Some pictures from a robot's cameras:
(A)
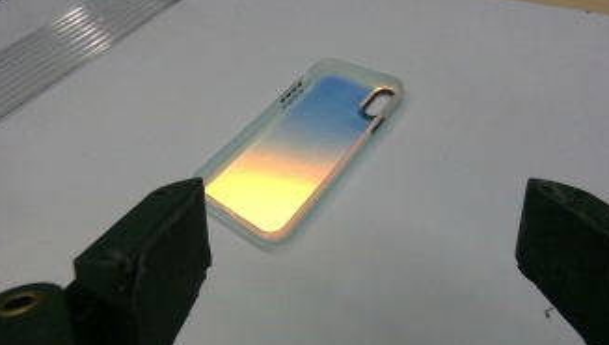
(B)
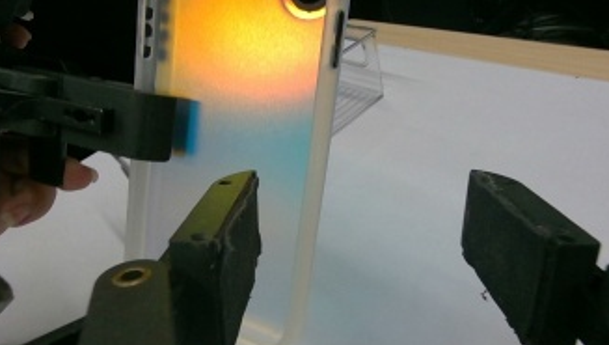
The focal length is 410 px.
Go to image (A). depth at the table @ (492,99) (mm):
269
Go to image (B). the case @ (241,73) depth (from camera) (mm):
136
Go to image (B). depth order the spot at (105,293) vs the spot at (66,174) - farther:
spot at (66,174)
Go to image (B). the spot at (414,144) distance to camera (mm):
355
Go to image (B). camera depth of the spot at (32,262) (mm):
368
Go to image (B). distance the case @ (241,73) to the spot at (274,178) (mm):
36
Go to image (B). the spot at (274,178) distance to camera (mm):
135
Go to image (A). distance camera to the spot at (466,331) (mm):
180
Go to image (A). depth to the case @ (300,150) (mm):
263
